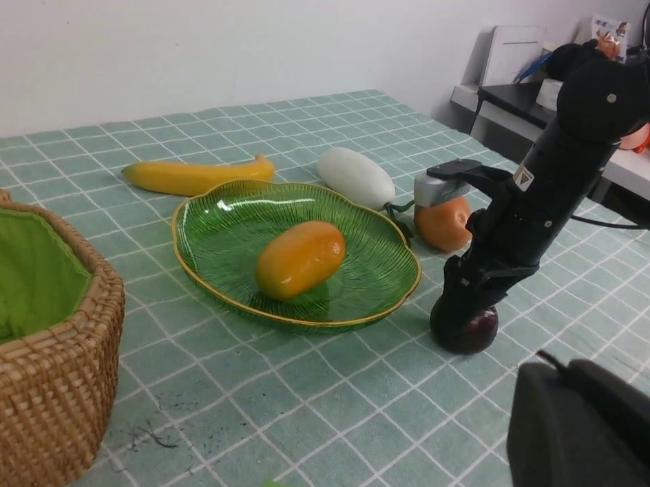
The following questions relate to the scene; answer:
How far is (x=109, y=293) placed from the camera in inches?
14.63

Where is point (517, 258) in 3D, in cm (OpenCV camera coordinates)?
(15.4, 1.2, 50.1)

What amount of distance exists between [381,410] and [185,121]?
59.5 centimetres

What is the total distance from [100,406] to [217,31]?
0.680 meters

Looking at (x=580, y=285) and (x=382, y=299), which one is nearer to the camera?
(x=382, y=299)

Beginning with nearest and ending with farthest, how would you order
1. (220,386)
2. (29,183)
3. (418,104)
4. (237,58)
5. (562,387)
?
(562,387), (220,386), (29,183), (237,58), (418,104)

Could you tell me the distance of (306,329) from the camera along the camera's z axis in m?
0.557

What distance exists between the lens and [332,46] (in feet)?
3.642

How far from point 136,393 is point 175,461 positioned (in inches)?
2.77

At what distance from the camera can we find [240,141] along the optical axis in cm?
94.0

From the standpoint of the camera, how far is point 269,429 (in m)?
0.486

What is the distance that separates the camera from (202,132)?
93.3 centimetres

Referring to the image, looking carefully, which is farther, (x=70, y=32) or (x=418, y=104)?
(x=418, y=104)

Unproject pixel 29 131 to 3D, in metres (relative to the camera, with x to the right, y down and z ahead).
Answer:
(-0.373, -0.142, 0.786)

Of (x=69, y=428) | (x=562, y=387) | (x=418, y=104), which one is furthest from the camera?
(x=418, y=104)

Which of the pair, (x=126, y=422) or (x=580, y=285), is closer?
(x=126, y=422)

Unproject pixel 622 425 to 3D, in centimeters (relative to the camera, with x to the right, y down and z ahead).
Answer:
(4.4, 2.7, 9.4)

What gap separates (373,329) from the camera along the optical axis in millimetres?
623

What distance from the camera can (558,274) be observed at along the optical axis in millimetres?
813

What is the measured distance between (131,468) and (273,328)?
181 millimetres

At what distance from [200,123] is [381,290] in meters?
0.476

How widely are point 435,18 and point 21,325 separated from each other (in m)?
1.071

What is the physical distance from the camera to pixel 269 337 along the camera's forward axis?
576 millimetres
